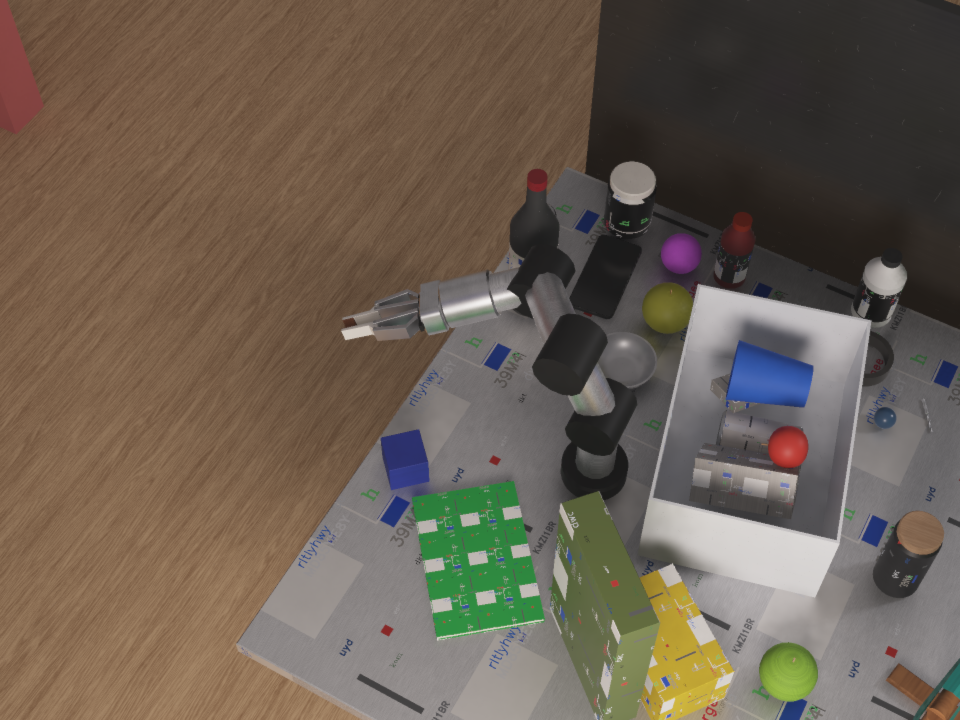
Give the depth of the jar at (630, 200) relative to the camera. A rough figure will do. It's about 2.4 metres away.
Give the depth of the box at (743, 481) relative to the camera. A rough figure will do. It's about 2.1 metres away.
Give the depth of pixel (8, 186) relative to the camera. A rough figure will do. It's about 3.4 metres away.
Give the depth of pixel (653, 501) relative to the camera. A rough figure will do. It's about 2.0 metres away.
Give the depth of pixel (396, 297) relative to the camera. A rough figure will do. It's about 2.2 metres away.
